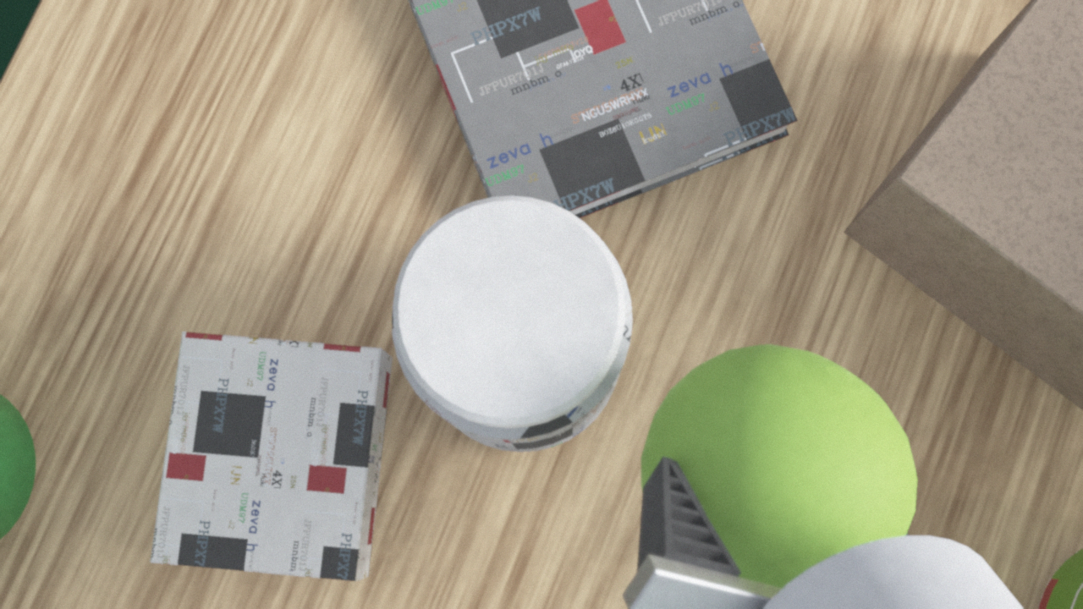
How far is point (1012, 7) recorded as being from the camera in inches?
18.79

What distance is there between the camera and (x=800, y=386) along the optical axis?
0.310 metres

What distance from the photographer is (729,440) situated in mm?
304

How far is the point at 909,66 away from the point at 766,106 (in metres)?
0.068

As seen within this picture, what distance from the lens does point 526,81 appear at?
0.457 metres

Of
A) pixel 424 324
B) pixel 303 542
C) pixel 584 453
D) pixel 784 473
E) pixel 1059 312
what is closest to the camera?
pixel 784 473

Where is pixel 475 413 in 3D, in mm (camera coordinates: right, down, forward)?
(-19, 32, 345)

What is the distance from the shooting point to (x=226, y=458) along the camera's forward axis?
424 millimetres

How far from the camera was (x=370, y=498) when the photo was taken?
17.06 inches

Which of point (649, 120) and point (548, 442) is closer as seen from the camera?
point (548, 442)

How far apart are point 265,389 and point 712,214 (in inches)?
7.22

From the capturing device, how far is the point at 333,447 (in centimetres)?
42.4

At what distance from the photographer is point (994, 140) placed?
0.388 meters

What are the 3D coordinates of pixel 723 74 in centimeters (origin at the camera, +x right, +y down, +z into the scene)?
(7.0, -8.9, 45.6)

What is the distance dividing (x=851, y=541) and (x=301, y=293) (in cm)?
24.6

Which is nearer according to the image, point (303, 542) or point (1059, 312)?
point (1059, 312)

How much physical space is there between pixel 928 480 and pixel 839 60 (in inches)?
6.64
